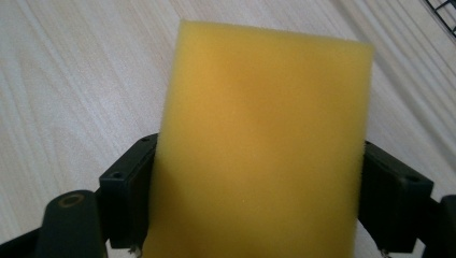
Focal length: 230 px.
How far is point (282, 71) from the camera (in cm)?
6.8
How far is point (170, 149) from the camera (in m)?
0.069
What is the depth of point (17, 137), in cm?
11.5
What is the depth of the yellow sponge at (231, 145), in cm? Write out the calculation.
True size ≈ 6.1 cm
Edges: (159, 138), (362, 160)
Apparent size = √((362 − 159)² + (160 − 138)²) = 204 px
Distance from the camera = focal length × true size / apparent size = 230 × 6.1 / 204 = 6.9 cm
